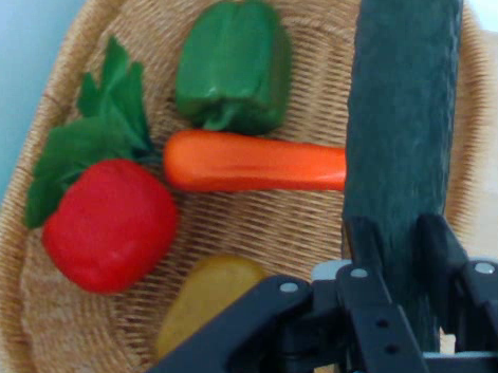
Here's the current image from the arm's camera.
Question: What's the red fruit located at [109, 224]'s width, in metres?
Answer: Roughly 0.068 metres

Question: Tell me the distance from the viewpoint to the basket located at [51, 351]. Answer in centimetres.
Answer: Roughly 39.1 centimetres

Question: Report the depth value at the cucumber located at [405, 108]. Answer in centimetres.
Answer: Roughly 18.9 centimetres

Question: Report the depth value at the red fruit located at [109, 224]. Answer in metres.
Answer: Roughly 0.373 metres

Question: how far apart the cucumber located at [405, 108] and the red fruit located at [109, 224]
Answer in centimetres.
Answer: Roughly 23.7 centimetres

